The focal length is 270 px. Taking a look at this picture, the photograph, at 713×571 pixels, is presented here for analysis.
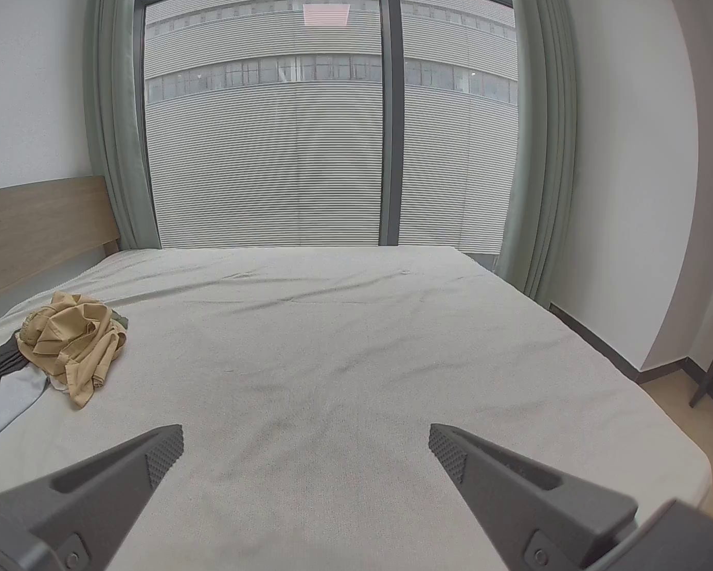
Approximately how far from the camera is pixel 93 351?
1.217 feet

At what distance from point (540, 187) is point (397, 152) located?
0.870 meters

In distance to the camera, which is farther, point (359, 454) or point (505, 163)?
point (505, 163)

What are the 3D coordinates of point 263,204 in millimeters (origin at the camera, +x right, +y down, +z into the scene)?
(-531, -476, 1450)

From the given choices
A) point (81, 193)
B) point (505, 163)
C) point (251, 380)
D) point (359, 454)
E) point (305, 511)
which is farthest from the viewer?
point (505, 163)

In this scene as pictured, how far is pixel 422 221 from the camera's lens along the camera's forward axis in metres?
1.561

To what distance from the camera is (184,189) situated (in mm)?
1313

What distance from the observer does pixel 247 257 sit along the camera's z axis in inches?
45.83

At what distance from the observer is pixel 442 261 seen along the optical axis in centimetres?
125.2

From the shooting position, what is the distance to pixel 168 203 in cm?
131.0

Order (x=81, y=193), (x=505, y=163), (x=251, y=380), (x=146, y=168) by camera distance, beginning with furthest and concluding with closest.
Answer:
1. (x=505, y=163)
2. (x=146, y=168)
3. (x=81, y=193)
4. (x=251, y=380)

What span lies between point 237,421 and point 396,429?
249 millimetres

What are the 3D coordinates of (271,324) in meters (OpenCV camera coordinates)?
(-0.210, 0.098, 0.638)

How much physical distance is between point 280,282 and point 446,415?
2.206 ft

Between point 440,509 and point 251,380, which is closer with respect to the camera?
point 440,509

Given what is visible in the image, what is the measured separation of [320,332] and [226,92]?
1.453 metres

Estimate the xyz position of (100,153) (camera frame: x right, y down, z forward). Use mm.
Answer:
(-1387, -776, 962)

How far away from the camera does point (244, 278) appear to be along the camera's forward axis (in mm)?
910

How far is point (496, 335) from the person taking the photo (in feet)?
2.165

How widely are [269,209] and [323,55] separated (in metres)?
0.939

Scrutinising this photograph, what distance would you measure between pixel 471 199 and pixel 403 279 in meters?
0.929

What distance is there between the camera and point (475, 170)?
4.902 ft
